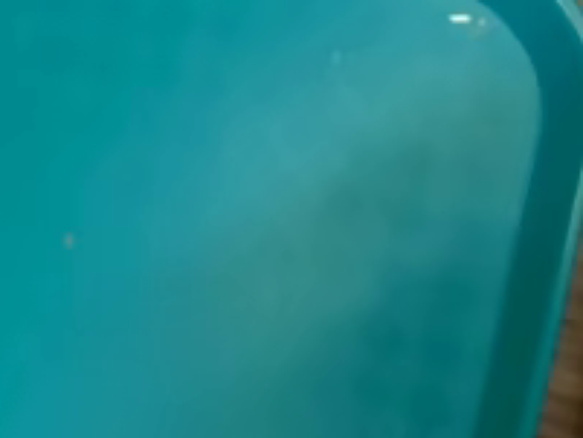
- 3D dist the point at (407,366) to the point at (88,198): 4.3 in
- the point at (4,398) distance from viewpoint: 11.5 in
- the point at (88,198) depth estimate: 11.3 in
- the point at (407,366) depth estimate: 11.0 in
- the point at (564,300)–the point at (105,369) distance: 5.4 in
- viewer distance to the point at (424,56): 10.8 in
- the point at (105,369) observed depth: 11.4 in
